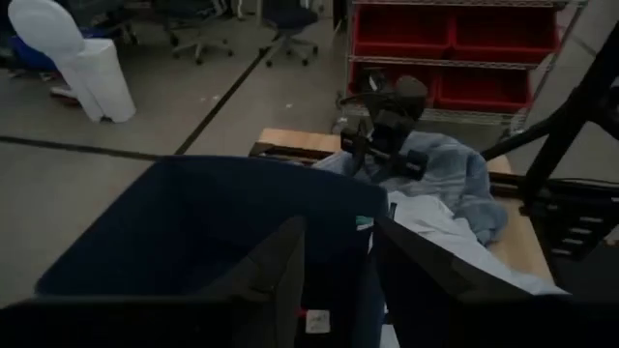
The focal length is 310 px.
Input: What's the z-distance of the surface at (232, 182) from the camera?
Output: Approximately 21.3 in
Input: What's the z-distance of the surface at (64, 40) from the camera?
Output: Approximately 77.2 in
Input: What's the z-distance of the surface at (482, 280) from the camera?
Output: Approximately 2.5 in
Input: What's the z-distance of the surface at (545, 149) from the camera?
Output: Approximately 26.6 in
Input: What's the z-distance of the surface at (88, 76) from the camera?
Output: Approximately 83.1 in
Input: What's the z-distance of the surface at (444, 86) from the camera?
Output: Approximately 75.9 in
